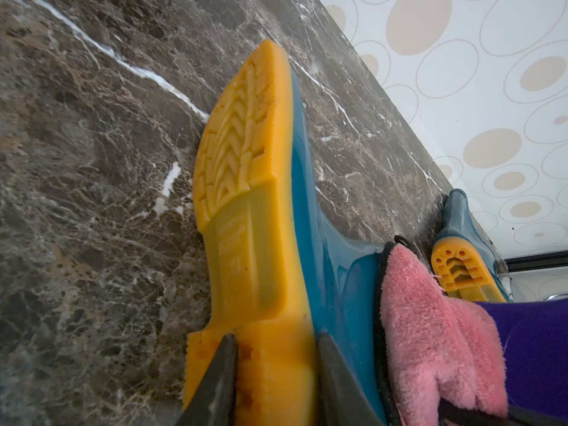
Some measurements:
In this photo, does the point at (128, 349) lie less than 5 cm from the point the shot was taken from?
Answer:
Nope.
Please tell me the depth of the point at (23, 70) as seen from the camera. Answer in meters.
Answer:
0.124 m.
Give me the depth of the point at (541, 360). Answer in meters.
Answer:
0.226 m.
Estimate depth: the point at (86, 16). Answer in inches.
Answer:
6.1 in.
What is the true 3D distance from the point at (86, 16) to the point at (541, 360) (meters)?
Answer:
0.450 m.
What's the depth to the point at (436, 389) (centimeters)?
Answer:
14.3 cm.
